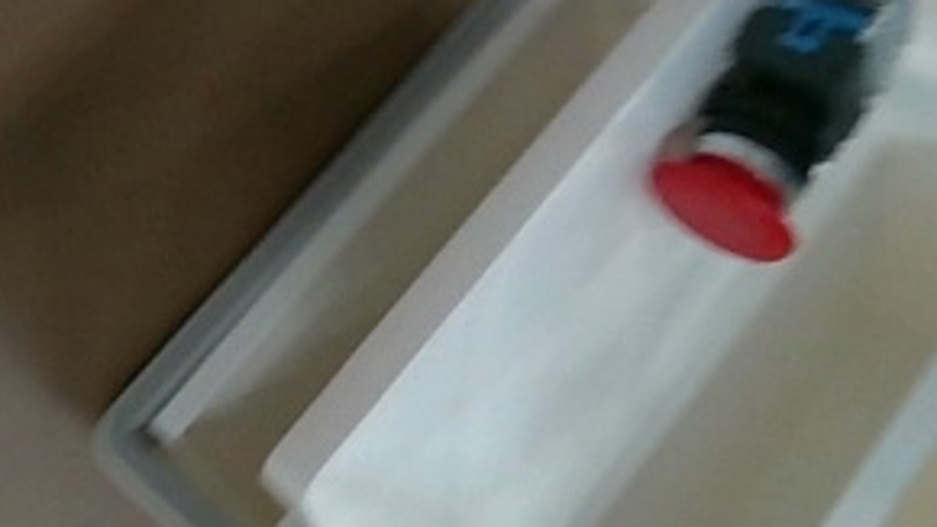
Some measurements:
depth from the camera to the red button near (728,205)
33.8 cm.
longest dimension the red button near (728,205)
4.1 cm.
